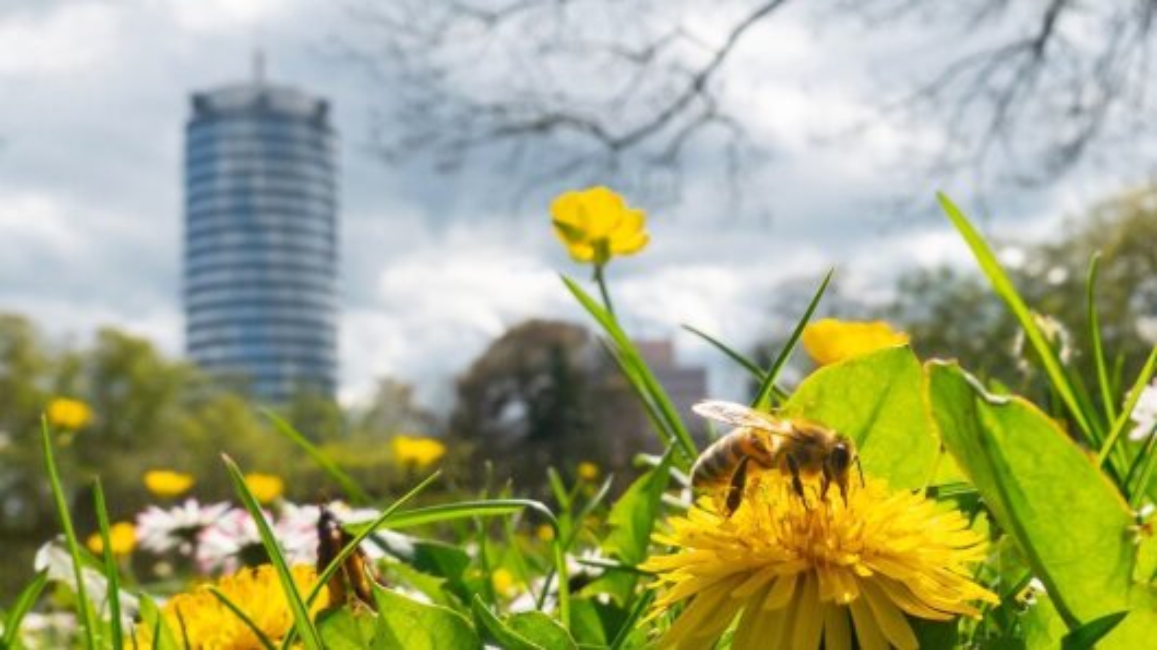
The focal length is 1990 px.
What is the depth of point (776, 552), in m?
0.15
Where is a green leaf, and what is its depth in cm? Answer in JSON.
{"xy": [1040, 494], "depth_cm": 14.9}
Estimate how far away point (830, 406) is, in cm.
18.2
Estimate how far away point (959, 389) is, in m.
0.14
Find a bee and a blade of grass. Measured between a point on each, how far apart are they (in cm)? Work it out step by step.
Bee: pixel (771, 452), depth: about 16.8 cm
Blade of grass: pixel (1018, 313), depth: about 18.4 cm
Difference across the image: about 2.7 cm
Depth difference = 18.4 - 16.8 = 1.6 cm
Straight-line distance = sqrt(difference across the image^2 + depth difference^2) = sqrt(2.7^2 + 1.6^2) = 3.1 cm
